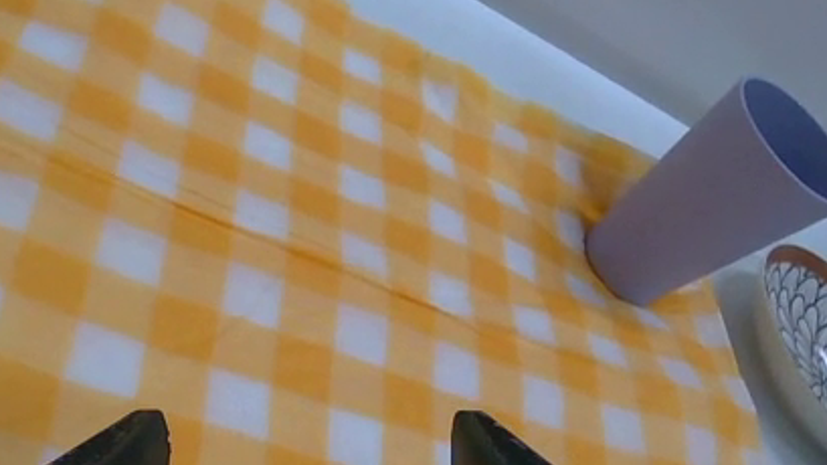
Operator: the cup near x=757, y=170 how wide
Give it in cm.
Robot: Around 7.2 centimetres, I'd say.
